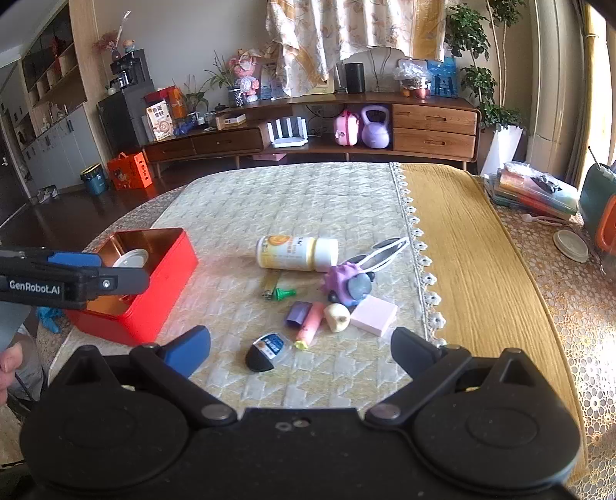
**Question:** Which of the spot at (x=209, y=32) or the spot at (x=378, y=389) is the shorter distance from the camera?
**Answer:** The spot at (x=378, y=389) is nearer the lens.

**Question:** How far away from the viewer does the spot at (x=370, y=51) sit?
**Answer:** Looks like 4.7 feet.

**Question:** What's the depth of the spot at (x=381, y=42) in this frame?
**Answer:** I'd say 4.2 feet.

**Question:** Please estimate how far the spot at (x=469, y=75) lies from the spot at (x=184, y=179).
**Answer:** Somewhere around 7.0 feet.

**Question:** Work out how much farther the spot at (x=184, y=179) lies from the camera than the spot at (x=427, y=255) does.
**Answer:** 5.5 feet, approximately.

